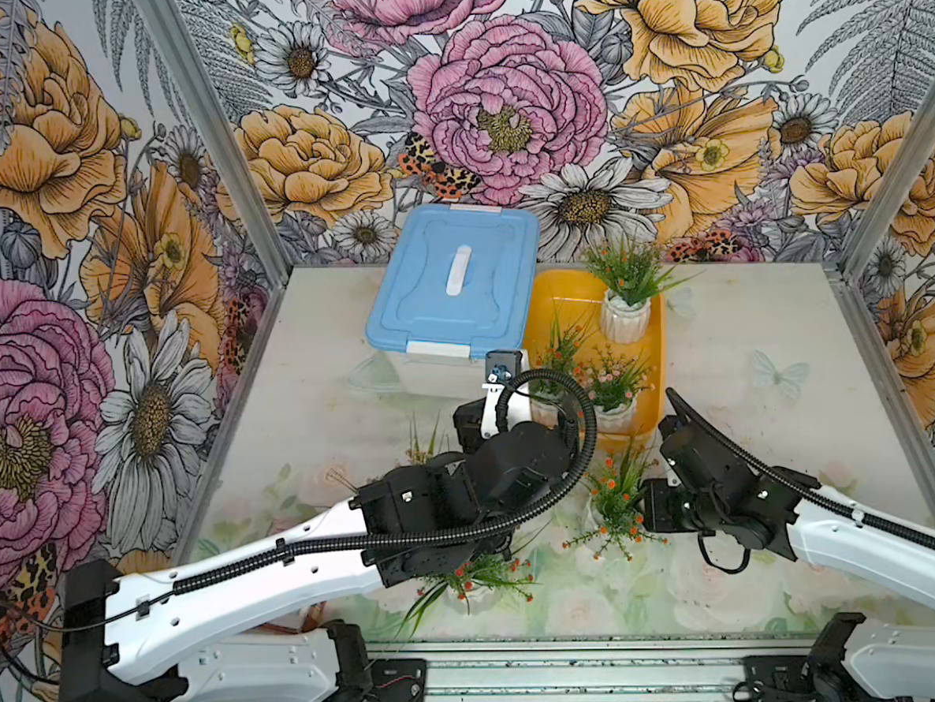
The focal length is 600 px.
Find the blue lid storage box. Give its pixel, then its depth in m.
(456, 282), 0.968 m
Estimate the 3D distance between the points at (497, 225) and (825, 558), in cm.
72.6
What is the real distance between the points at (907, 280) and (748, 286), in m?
0.282
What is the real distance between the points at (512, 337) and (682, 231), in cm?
50.7
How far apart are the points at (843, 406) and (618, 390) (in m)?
0.432
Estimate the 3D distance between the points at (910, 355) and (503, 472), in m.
0.947
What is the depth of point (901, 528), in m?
0.516
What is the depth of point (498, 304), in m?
0.942
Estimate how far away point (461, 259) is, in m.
1.003
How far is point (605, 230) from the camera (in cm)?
122.5
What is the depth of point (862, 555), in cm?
52.9
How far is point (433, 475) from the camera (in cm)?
51.9
